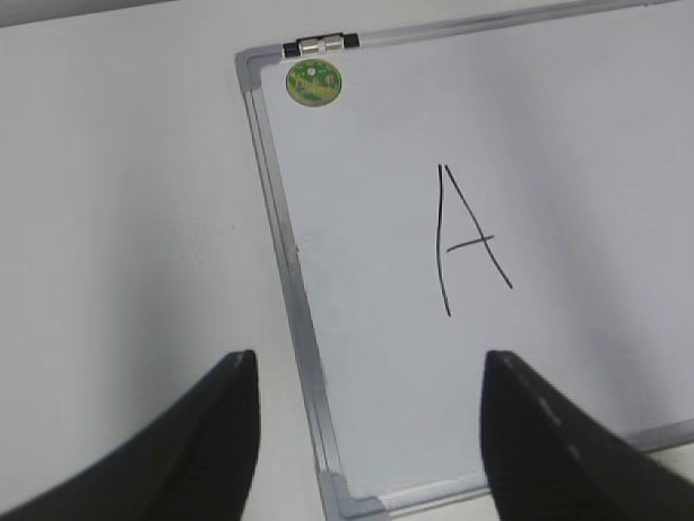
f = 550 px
Q: From this vantage point, how far off is the surface at (465, 85)? (Unit: cm) Leave out the unit.
A: 56
Q: Work out how far the surface at (509, 189) is from the camera's viewpoint. (Unit: cm) Leave out the unit.
A: 52
Q: what depth is the surface at (322, 179) at
(Unit: cm) Leave out the unit.
A: 52
Q: Please report the distance between the lens and the surface at (219, 236). (Unit: cm) Leave out the unit.
A: 50
Q: Give the depth of the surface at (423, 319) relative to the camera. (Unit: cm) Leave out the unit.
A: 48
Q: dist the surface at (656, 467) to the surface at (509, 189)? (Unit: cm) Leave out the unit.
A: 47
Q: How far into the scene is the surface at (94, 185), counting from the camera? (Unit: cm) Leave out the unit.
A: 51
